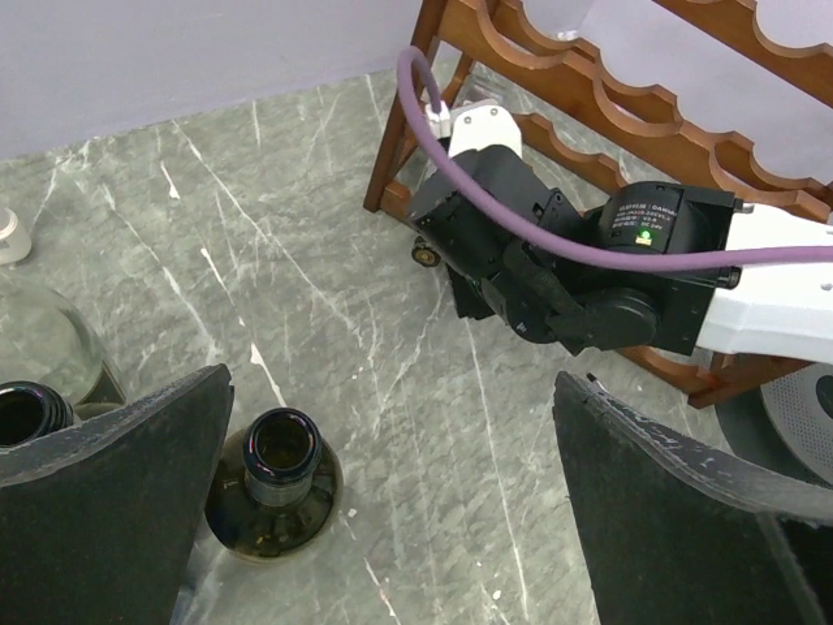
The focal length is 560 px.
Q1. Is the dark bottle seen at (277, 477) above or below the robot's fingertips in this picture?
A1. below

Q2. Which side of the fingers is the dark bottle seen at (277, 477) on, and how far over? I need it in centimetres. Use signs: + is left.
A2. +4.4

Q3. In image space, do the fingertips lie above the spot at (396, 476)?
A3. yes

